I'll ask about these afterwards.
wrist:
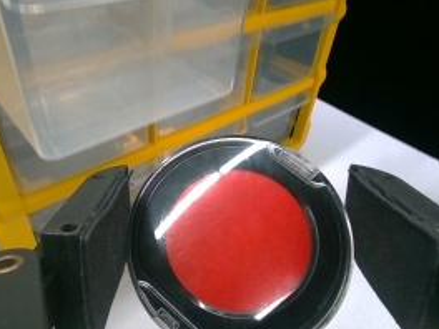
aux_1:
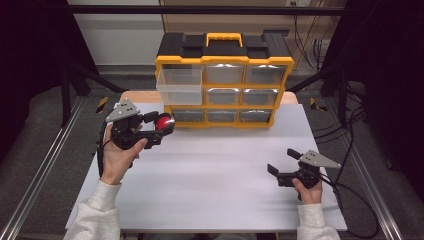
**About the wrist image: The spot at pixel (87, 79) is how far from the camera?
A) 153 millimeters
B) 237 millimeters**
A) 153 millimeters

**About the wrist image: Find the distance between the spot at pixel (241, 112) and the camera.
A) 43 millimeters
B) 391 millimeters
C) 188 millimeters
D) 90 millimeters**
B) 391 millimeters

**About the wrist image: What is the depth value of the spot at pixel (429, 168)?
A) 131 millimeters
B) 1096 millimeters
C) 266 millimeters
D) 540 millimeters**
D) 540 millimeters

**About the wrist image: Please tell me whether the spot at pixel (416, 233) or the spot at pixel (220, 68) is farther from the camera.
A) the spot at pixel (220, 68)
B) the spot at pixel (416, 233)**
A) the spot at pixel (220, 68)

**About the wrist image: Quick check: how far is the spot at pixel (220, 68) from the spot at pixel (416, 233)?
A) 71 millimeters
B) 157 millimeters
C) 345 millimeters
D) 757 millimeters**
B) 157 millimeters

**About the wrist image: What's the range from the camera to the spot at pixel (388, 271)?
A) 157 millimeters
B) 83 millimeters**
B) 83 millimeters

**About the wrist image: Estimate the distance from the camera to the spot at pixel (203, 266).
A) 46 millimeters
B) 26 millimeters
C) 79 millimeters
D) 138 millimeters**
C) 79 millimeters

